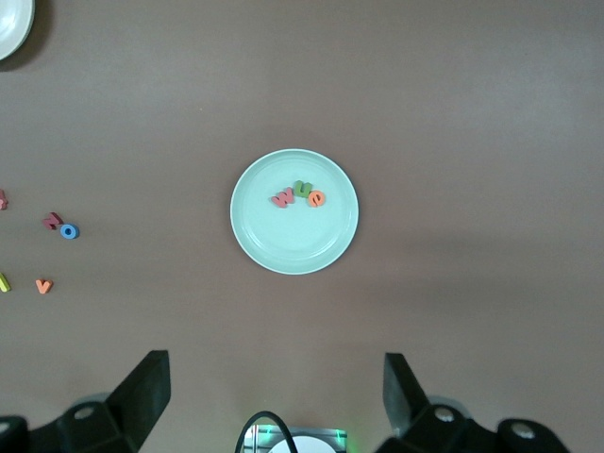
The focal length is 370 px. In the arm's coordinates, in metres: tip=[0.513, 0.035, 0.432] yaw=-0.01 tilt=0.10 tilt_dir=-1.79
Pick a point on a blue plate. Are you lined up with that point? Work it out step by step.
Blue plate: at (298, 238)
Where the gripper would land: (300, 209)
Error right in the picture ≈ -0.004 m
Error up in the picture ≈ -0.049 m
Picture right, in the arm's axes = (cos(yaw), sin(yaw)) = (cos(-0.01), sin(-0.01)) = (1.000, -0.010)
Picture up, in the arm's axes = (-sin(yaw), cos(yaw)) = (0.010, 1.000)
Move = error right × picture right + error up × picture up = -0.004 × (1.000, -0.010) + (-0.049) × (0.010, 1.000) = (-0.004, -0.049) m
Goal = tip + move = (0.513, 0.035) + (-0.004, -0.049) = (0.509, -0.014) m
Length of the move = √((-0.004)² + (-0.049)²) = 0.049 m
Lined up (within 0.02 m)? 0.049 ≥ 0.02, so no
